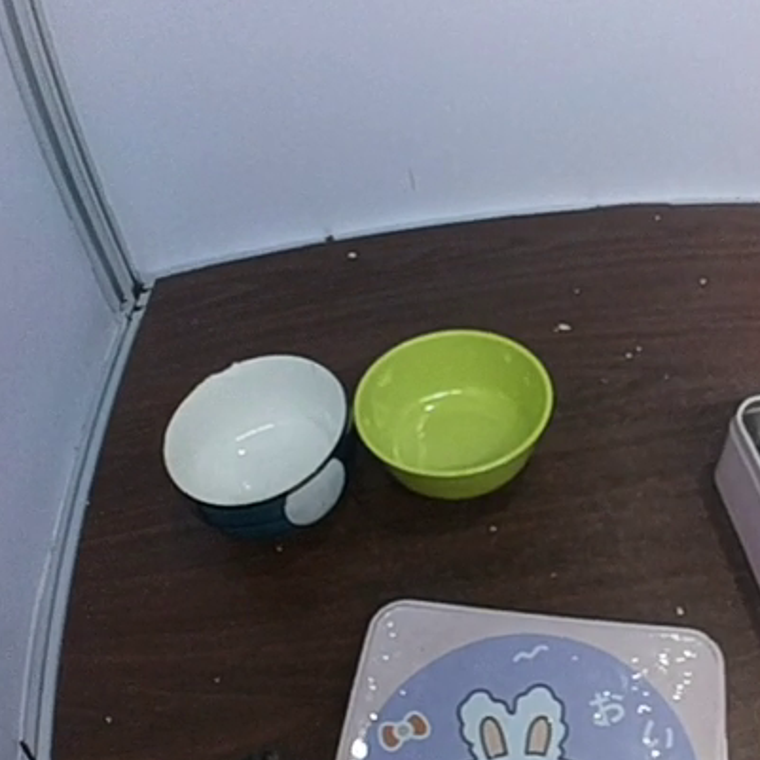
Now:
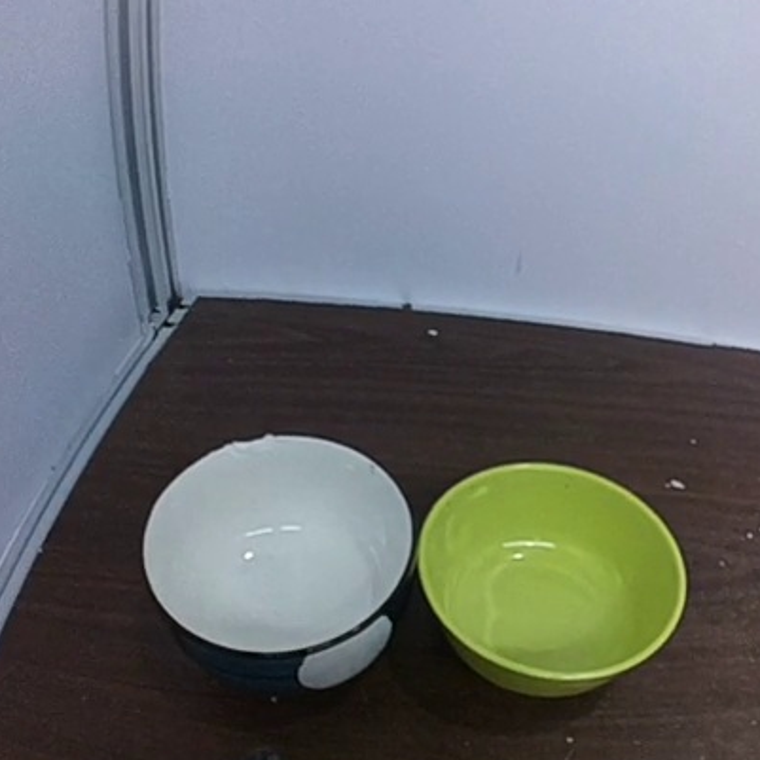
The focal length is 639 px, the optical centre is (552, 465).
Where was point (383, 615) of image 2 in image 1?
[334, 458]
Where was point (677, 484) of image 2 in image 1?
[564, 327]
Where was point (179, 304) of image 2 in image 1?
[142, 289]
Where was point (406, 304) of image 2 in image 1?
[328, 237]
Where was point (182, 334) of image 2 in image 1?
[152, 312]
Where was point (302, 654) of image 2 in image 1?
[284, 496]
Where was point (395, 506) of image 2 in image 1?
[333, 389]
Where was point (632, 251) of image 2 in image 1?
[504, 146]
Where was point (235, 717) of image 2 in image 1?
[255, 568]
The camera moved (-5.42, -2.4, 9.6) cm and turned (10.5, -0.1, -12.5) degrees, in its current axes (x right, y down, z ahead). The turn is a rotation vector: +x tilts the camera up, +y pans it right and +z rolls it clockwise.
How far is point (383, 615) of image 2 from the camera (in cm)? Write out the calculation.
Match in image 1: (334, 458)
Lens distortion: too large to triangulate
Depth by eye ≈ 22.0 cm
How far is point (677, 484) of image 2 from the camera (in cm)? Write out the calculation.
Match in image 1: (564, 327)
Lens distortion: small
Corrected for the turn = (564, 327) rotated by (-10.5, 0.1, 12.5) degrees = (581, 451)
Shift in x = 581 - 677 = -96 px
Pixels from centre = 581 - 552 = 29 px
Depth = (focal length · move right - pixels from centre · move ahead) / shift = (639 · (-5.42) - 29 · 9.6) / (-96) = (-3463.38 - 278.4) / (-96) = -3741.78 / (-96) = 39.0 cm
